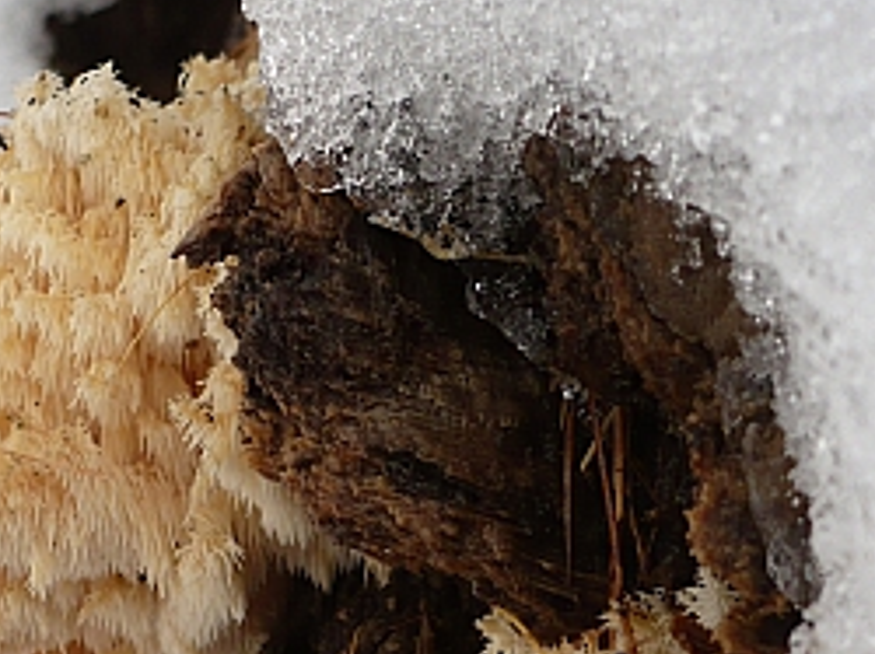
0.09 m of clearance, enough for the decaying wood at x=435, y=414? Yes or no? yes
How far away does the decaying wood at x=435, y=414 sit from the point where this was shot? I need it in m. 0.433
